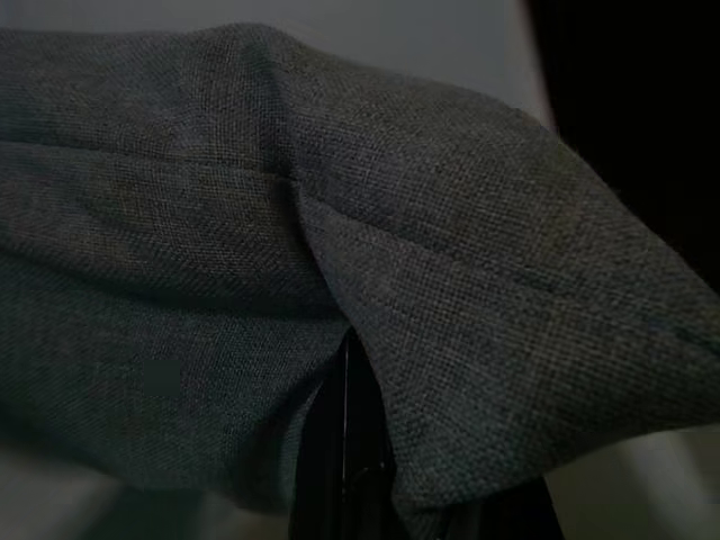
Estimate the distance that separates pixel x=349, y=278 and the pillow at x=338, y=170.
1.9 cm
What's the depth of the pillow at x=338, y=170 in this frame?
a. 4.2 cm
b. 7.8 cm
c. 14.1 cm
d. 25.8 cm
b. 7.8 cm
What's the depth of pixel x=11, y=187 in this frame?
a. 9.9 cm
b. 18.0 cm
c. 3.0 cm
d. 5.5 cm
a. 9.9 cm
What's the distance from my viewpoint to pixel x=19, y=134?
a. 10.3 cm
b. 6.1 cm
a. 10.3 cm
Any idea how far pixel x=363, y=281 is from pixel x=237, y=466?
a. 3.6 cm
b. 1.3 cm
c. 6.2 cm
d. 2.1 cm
c. 6.2 cm
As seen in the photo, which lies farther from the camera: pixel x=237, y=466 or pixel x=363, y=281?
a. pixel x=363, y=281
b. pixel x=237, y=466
b. pixel x=237, y=466
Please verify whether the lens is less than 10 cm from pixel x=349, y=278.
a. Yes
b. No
a. Yes
